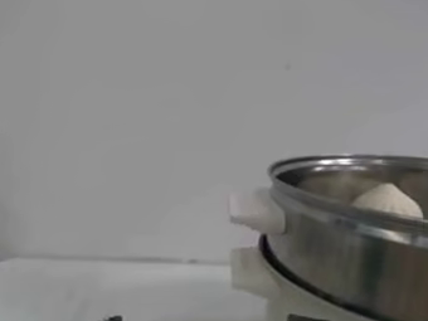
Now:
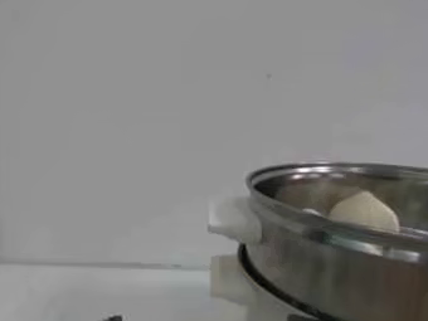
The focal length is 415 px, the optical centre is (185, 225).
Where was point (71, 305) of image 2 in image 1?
[88, 297]
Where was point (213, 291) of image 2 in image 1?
[234, 283]
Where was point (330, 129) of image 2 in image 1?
[349, 121]
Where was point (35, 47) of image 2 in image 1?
[53, 40]
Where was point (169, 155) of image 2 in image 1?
[185, 148]
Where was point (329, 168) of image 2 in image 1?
[352, 160]
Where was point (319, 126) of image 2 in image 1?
[338, 118]
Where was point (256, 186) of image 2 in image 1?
[278, 177]
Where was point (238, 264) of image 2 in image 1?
[259, 256]
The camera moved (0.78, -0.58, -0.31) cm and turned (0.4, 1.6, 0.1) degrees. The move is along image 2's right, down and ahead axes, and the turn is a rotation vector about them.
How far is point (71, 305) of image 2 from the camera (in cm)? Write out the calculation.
Same point in image 1: (88, 297)
Lens distortion: small
Corrected for the turn = (88, 297) rotated by (-0.4, -1.6, -0.1) degrees = (76, 301)
Shift in x = 76 - 71 = 5 px, too small to triangulate
Depth: about 59.2 cm
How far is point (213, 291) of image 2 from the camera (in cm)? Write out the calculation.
Same point in image 1: (234, 283)
Lens distortion: small
Corrected for the turn = (234, 283) rotated by (-0.4, -1.6, -0.1) degrees = (222, 286)
Shift in x = 222 - 213 = 9 px, too small to triangulate
Depth: about 37.6 cm
